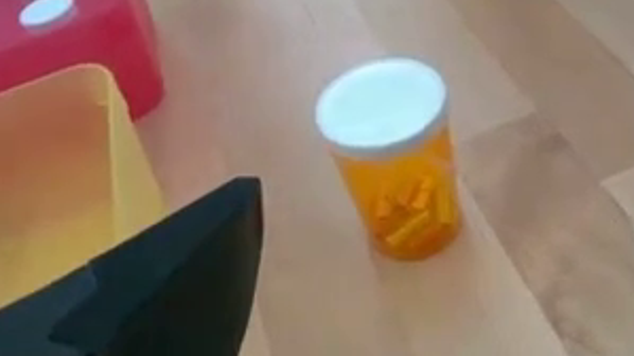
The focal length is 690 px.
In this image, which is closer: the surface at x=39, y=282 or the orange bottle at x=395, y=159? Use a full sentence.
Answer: Out of the surface at x=39, y=282 and the orange bottle at x=395, y=159, closest to the camera is the orange bottle at x=395, y=159.
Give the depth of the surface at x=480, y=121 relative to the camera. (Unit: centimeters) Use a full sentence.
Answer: In camera coordinates, the surface at x=480, y=121 has a depth of 30.3 centimeters.
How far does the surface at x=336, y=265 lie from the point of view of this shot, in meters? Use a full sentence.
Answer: The camera is separated from the surface at x=336, y=265 by 0.272 meters.
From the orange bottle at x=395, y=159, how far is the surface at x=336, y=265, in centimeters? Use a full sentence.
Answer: The estimated distance from the surface at x=336, y=265 to the orange bottle at x=395, y=159 is 6.5 centimeters.
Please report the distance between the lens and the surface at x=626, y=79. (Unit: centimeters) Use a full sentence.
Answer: The depth of the surface at x=626, y=79 is 29.6 centimeters.
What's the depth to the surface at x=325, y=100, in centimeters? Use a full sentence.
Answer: The surface at x=325, y=100 has a depth from the camera of 23.8 centimeters.
